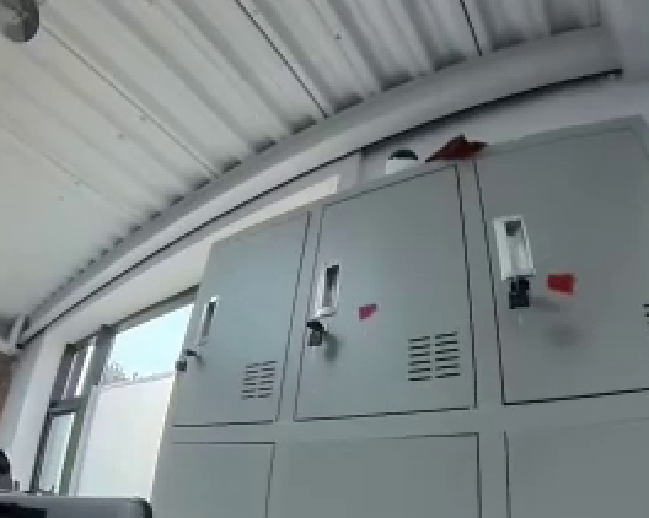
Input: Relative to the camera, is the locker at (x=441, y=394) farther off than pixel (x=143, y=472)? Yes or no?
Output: No
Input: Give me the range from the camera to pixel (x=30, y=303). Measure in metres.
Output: Roughly 4.001 m
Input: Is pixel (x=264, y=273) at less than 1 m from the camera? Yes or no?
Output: Yes
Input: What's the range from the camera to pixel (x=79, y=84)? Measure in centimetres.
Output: Roughly 175.8 cm
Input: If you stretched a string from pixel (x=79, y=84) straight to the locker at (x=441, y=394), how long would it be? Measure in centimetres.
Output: Roughly 219.7 cm
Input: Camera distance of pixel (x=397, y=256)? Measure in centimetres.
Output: Roughly 56.8 cm
